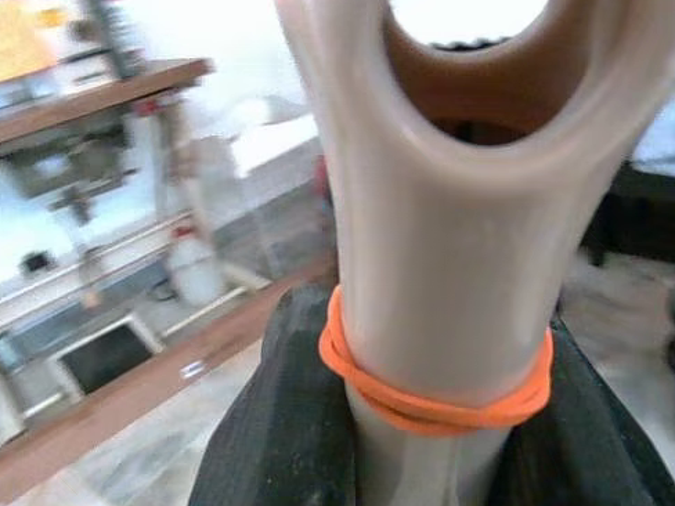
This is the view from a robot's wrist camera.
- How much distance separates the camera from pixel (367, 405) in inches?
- 2.4 inches
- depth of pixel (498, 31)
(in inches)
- 41.4 inches
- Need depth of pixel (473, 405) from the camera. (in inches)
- 2.3 inches
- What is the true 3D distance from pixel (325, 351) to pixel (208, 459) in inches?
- 0.7 inches
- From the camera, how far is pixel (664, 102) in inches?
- 2.0 inches
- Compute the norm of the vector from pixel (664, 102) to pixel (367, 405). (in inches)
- 1.7 inches
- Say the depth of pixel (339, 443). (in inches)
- 2.4 inches
